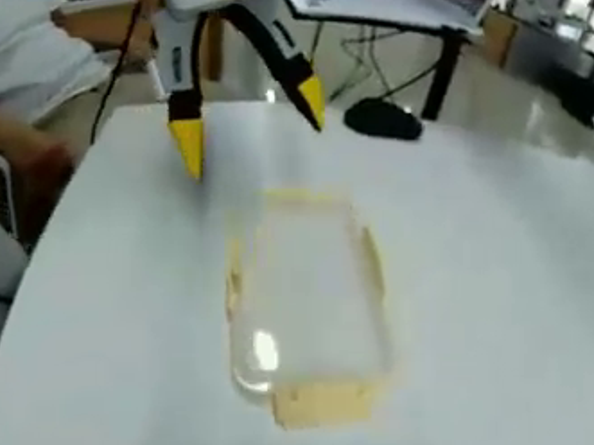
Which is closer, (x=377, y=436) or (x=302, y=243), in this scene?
(x=377, y=436)

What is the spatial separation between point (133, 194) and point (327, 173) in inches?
7.45

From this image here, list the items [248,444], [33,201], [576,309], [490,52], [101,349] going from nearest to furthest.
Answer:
1. [248,444]
2. [101,349]
3. [576,309]
4. [33,201]
5. [490,52]

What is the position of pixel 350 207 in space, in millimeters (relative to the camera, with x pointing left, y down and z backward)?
(-49, -15, -346)

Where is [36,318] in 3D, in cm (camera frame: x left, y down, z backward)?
(19.2, 6.0, -22.6)

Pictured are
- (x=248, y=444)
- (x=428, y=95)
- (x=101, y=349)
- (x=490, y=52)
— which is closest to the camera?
(x=248, y=444)

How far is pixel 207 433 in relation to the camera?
0.186 metres

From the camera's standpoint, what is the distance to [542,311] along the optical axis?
0.282 metres

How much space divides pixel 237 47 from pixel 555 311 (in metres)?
2.110

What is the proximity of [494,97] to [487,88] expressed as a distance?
0.683 ft

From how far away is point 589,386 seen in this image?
227 mm

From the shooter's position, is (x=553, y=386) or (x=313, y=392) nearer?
(x=313, y=392)

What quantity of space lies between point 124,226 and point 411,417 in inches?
10.46

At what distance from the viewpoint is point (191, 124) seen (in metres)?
0.261

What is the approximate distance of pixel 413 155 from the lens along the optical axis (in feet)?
1.438

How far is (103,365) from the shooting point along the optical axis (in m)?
0.208

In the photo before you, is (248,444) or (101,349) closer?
(248,444)

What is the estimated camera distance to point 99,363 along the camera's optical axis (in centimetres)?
20.8

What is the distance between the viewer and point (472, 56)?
4162 millimetres

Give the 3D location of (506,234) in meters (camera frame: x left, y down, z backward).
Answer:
(-0.217, 0.003, -0.353)

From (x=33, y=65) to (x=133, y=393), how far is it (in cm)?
74.3

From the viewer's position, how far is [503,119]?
265.8cm

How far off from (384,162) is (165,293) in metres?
0.274
